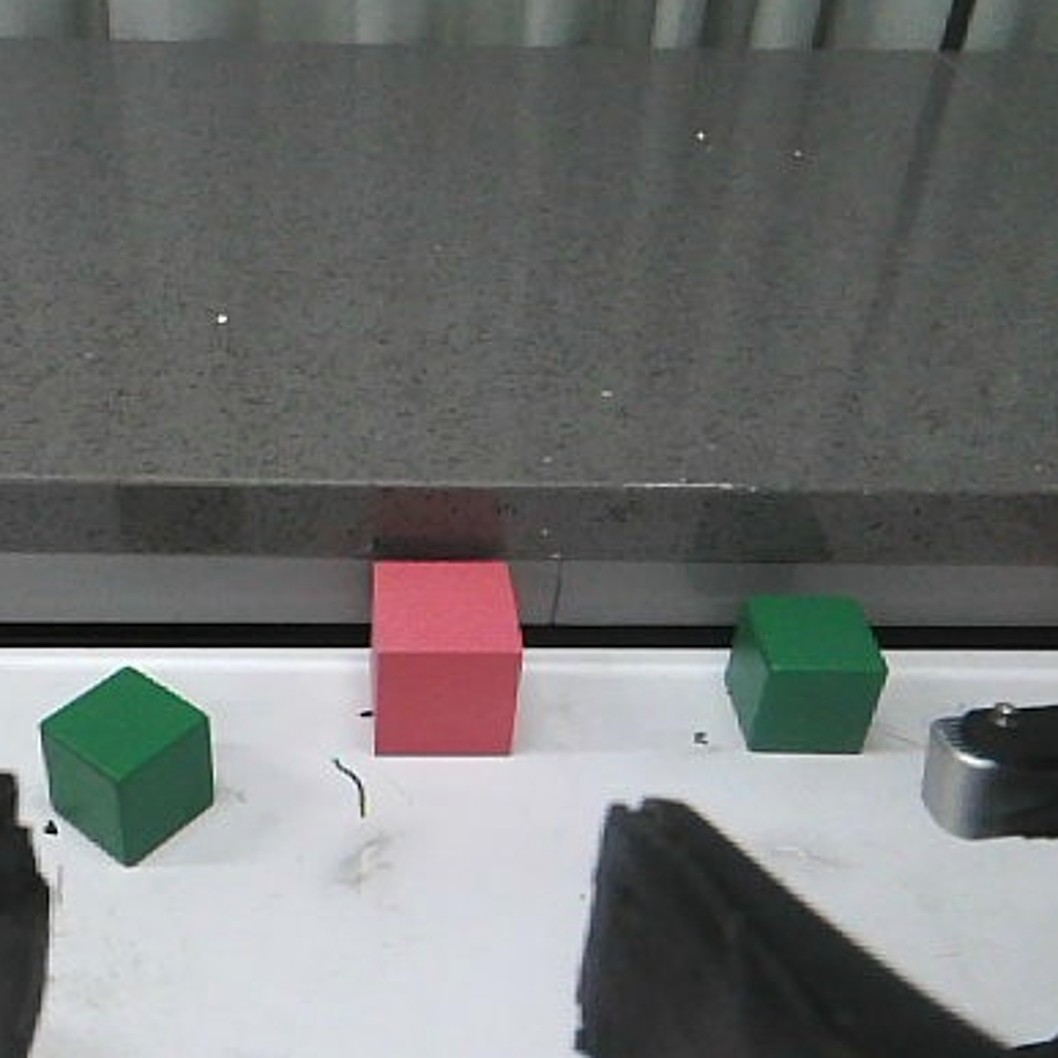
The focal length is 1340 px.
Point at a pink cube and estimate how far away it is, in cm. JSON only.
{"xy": [444, 632], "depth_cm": 54.4}
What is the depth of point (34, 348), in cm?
66.0
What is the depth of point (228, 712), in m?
0.59
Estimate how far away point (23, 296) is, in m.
0.70
